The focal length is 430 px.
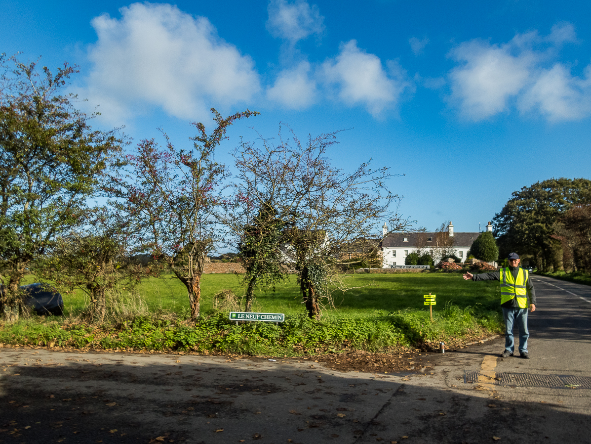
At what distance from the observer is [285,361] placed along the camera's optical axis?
8172mm

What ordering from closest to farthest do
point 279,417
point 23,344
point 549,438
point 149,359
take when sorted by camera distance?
point 549,438 → point 279,417 → point 149,359 → point 23,344

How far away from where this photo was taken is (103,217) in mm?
11026

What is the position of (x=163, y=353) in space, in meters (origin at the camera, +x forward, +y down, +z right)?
(9.01, 2.77, -2.80)

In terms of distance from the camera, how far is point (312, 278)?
388 inches

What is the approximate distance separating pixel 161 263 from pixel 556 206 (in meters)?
67.2

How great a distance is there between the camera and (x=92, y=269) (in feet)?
36.2

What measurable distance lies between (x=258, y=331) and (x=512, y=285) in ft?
17.3

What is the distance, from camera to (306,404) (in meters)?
5.51

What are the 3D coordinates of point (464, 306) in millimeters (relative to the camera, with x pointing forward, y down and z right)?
(14418, 2849, 5712)

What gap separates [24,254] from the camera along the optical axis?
36.7 feet

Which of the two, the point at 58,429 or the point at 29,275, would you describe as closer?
the point at 58,429

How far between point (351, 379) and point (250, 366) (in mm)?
1936

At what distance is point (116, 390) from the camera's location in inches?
235

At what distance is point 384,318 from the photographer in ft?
33.5

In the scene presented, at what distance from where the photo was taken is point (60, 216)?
1113cm

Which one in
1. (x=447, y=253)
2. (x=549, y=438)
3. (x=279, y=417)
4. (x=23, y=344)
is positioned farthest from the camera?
(x=447, y=253)

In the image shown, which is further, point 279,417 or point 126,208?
point 126,208

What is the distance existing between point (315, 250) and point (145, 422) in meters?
5.83

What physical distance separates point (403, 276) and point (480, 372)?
3801cm

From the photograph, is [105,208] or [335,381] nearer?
[335,381]

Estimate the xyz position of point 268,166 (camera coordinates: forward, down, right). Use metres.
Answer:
(10.21, -1.32, -0.65)

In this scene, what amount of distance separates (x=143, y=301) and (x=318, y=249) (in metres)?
4.84
